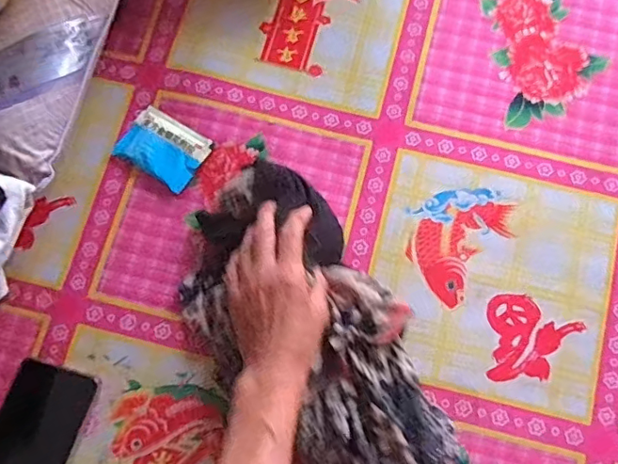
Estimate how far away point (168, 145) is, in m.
0.54
